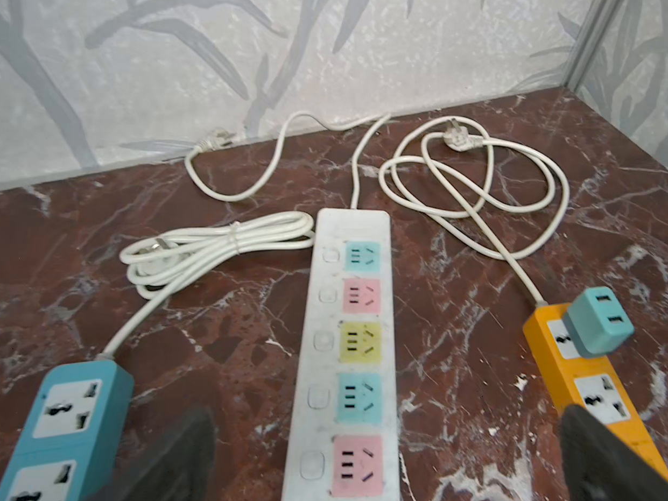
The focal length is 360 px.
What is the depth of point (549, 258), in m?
0.422
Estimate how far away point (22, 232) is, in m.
0.383
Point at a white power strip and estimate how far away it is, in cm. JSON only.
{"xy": [340, 492], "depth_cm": 24.4}
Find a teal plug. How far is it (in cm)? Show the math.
Position in the image: (595, 319)
Opposite edges: (570, 335), (622, 307)
Apparent span = √((622 − 570)² + (335 − 307)²) = 59 px
True span ≈ 4.7 cm
Depth = focal length × true span / apparent span = 360 × 4.7 / 59 = 28.7 cm
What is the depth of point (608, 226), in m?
0.465
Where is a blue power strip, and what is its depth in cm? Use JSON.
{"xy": [60, 465], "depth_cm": 23.9}
